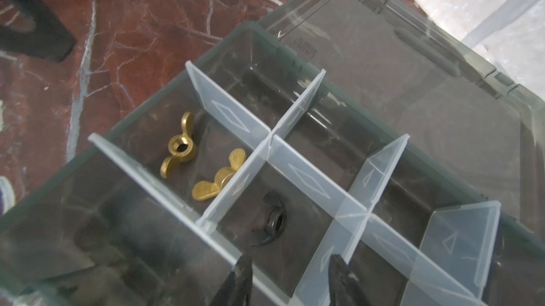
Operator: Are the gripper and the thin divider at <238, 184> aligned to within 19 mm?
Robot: No
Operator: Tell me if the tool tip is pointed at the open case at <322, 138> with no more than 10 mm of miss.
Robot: No
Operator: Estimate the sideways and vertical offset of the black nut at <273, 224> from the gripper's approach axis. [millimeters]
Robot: left 9, down 33
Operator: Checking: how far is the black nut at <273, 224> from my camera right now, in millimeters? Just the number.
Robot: 158
